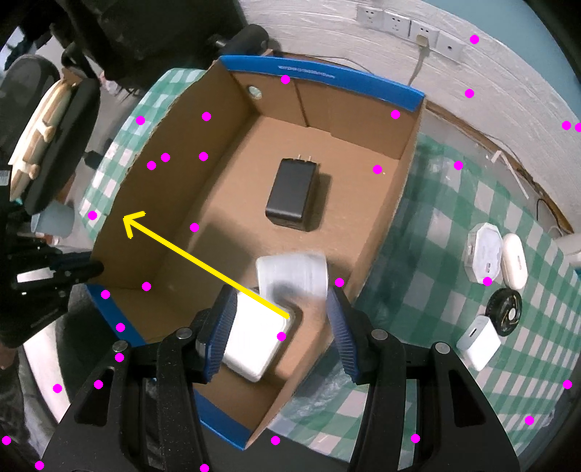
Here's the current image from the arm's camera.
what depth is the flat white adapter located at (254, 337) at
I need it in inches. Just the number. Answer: 7.9
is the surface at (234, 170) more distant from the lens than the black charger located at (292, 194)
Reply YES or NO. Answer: YES
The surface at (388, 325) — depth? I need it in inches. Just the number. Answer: 7.5
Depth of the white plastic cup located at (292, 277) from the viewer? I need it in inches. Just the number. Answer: 7.2
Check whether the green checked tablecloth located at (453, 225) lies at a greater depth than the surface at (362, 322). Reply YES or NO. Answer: YES
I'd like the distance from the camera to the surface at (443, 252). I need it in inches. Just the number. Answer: 7.6
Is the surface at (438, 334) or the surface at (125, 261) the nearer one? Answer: surface at (438, 334)
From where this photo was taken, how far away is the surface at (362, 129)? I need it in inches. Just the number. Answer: 8.4
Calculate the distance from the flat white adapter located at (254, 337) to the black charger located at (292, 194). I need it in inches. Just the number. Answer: 5.6
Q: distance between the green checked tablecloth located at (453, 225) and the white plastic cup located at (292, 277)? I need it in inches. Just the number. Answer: 7.4
